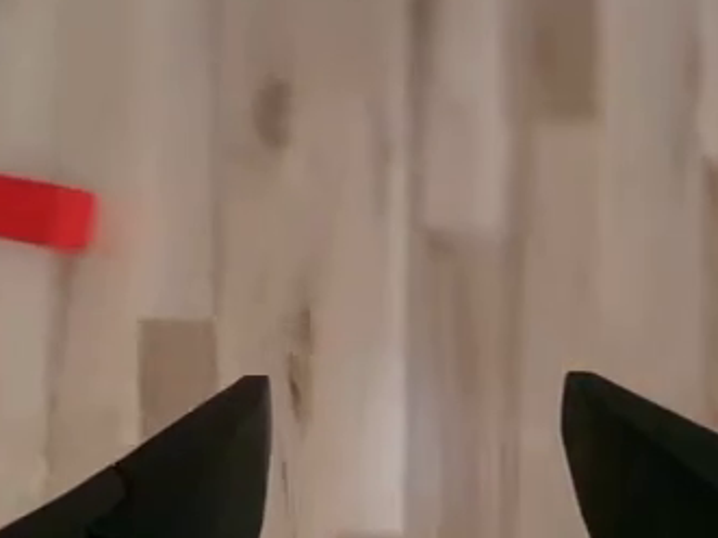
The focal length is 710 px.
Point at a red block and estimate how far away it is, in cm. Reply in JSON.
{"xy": [9, 207], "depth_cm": 32.9}
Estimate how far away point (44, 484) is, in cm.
35.8
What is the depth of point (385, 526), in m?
0.335
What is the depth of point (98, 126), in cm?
35.4
